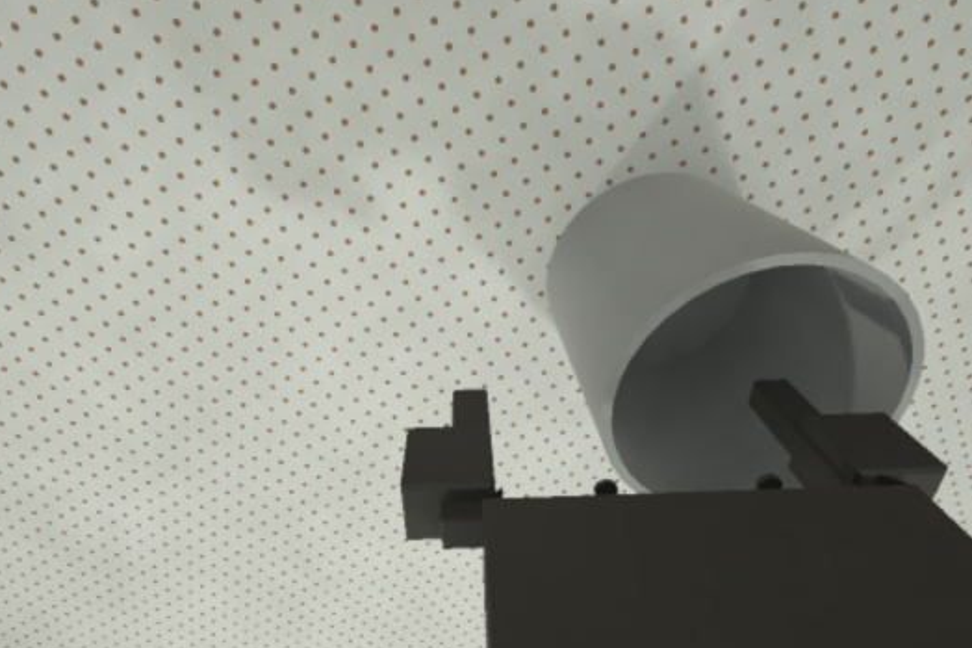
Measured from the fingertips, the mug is 96 millimetres away.
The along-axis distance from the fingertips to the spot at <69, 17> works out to 69 millimetres.
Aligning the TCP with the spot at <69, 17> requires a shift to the left.
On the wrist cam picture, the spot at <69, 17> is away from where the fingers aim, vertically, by 101 millimetres up.
